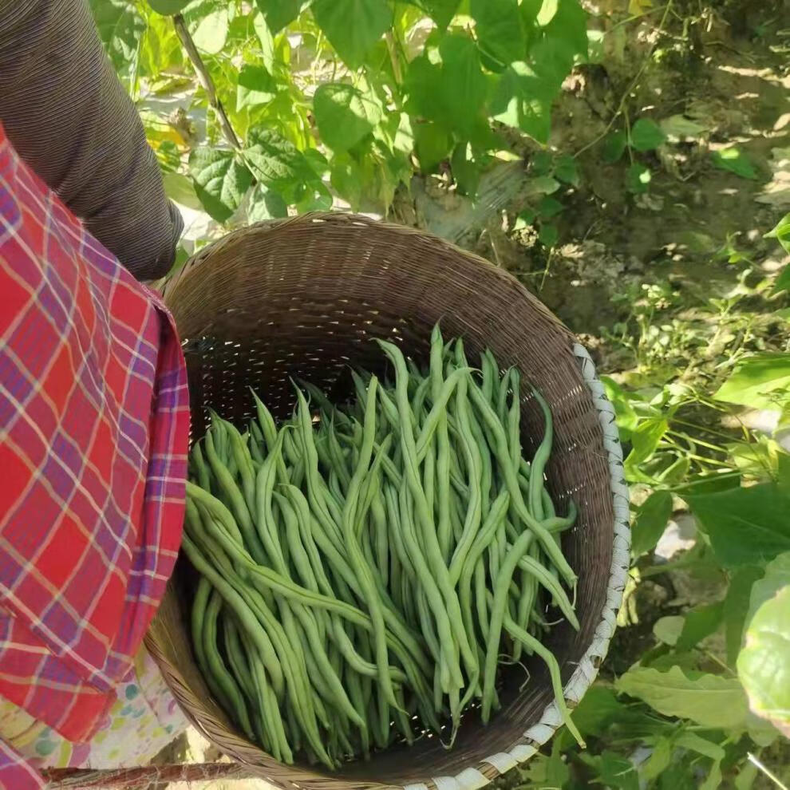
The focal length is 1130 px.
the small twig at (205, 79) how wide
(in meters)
0.008 m

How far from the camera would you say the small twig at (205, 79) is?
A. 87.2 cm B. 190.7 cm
A

